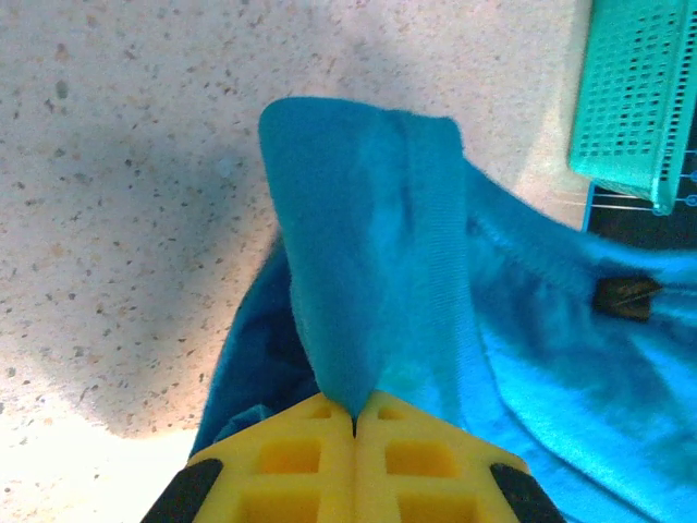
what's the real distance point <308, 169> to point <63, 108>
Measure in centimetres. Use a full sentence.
Taking depth into account, point <308, 169> and point <63, 108> are 9.6 centimetres apart.

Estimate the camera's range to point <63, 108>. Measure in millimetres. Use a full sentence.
Along the camera's viewing axis, point <63, 108> is 136 millimetres out.

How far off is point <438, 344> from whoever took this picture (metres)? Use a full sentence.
From the lens, point <438, 344> is about 0.110 metres away.

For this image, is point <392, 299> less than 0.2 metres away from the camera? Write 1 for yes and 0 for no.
1

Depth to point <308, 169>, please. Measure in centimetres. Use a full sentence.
From where the picture was taken, point <308, 169> is about 9.7 centimetres away.

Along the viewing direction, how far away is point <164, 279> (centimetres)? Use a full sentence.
The range from the camera to point <164, 279> is 17.1 centimetres.

